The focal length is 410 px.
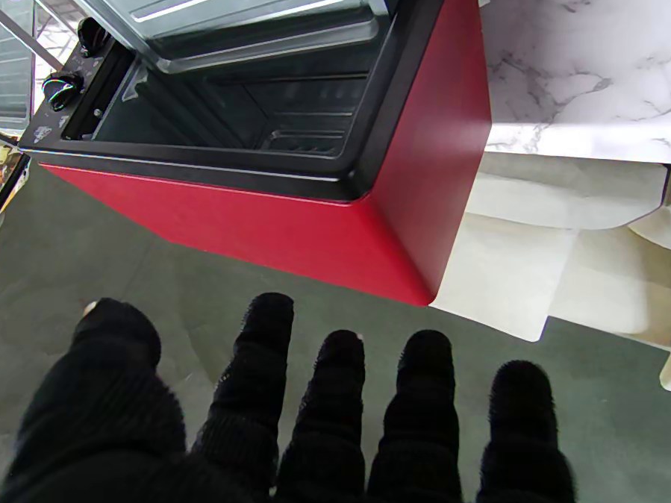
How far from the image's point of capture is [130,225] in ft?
2.58

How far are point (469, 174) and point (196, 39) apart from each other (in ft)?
0.77

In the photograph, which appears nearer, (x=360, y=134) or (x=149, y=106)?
(x=360, y=134)

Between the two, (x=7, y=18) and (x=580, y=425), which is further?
(x=580, y=425)

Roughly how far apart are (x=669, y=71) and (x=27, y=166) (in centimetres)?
112.1

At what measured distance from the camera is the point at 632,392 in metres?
0.46

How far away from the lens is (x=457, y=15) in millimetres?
243

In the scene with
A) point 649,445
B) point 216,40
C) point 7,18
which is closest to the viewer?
point 216,40

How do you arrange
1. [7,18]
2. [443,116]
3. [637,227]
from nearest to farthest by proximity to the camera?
1. [443,116]
2. [7,18]
3. [637,227]

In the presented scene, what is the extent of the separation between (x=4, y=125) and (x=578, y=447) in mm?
725

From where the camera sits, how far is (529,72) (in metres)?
0.34

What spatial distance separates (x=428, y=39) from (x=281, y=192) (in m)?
0.11

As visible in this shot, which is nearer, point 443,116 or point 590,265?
point 443,116

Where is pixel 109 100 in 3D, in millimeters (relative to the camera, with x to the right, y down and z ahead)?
(-189, -126, 334)

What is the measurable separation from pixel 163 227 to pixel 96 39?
171mm

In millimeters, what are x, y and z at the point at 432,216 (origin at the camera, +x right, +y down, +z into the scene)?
(64, -23, 277)

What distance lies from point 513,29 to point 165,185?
0.27 meters

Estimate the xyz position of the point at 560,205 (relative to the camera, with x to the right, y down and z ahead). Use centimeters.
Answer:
(28.1, -5.7, 53.3)

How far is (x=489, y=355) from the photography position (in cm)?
52.4

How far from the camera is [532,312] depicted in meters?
0.52

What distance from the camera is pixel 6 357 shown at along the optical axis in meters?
0.72

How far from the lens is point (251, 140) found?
17.84 inches

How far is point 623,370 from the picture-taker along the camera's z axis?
0.47m
